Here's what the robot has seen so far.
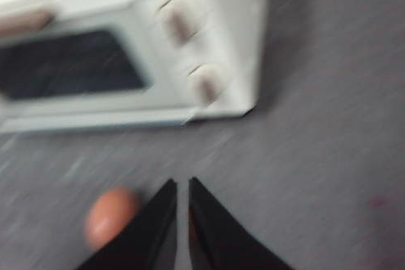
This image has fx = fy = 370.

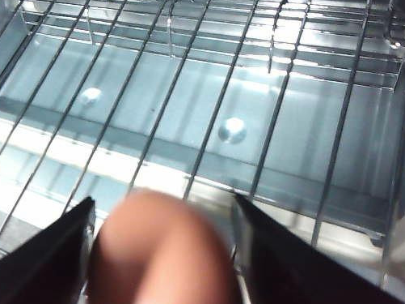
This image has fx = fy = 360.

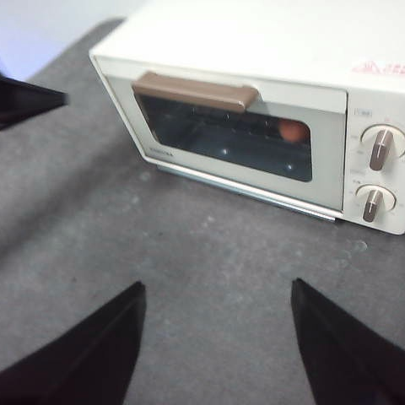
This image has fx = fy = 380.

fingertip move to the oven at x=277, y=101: Right 54 mm / up 32 mm / forward 247 mm.
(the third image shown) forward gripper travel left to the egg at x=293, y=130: 278 mm.
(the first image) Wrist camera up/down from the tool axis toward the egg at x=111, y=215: Down.
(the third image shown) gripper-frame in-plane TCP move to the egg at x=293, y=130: Right 77 mm / up 0 mm.
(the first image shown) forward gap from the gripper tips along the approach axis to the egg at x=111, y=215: 177 mm.
